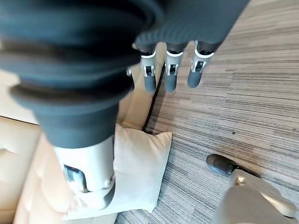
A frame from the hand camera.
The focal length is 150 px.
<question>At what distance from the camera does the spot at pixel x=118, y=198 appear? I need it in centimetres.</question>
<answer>57.7 centimetres</answer>
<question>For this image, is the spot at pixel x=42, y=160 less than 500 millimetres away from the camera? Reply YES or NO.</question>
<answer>NO</answer>
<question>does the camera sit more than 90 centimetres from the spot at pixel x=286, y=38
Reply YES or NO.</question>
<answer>NO</answer>
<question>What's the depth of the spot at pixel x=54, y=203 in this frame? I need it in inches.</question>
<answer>23.1 inches</answer>
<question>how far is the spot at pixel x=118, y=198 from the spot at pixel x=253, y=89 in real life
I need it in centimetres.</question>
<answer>67.3 centimetres</answer>
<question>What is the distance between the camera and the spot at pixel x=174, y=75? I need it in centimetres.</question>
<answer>16.5 centimetres</answer>
